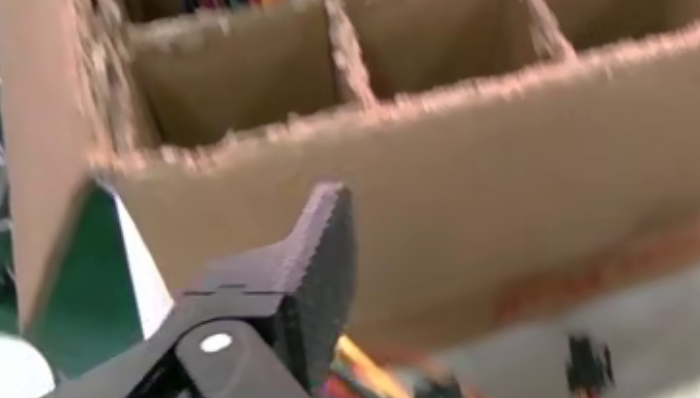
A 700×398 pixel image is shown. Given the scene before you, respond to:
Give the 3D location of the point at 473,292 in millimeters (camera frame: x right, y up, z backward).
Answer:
(65, -49, -437)

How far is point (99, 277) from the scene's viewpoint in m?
1.485

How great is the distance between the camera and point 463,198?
1.232 feet

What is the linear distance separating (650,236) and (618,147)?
0.311ft

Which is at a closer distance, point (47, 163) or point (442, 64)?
point (47, 163)

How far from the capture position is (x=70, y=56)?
0.353m

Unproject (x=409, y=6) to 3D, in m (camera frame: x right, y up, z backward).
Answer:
(0.030, 0.093, -0.409)

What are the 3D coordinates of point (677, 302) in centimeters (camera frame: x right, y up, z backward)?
(23.6, -7.6, -57.8)

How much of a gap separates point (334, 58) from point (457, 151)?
0.270ft

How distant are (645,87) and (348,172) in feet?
0.439

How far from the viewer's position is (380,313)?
430 millimetres

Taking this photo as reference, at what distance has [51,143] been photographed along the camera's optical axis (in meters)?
0.375

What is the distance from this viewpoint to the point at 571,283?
52.9 cm

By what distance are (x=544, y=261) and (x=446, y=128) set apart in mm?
129

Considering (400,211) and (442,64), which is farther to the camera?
(442,64)

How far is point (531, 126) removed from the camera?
35.1 centimetres

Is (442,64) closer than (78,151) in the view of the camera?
No

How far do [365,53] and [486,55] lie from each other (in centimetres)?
6.9

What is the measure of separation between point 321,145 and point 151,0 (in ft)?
0.597

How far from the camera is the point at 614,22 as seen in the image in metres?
0.448

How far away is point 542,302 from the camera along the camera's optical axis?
538 mm
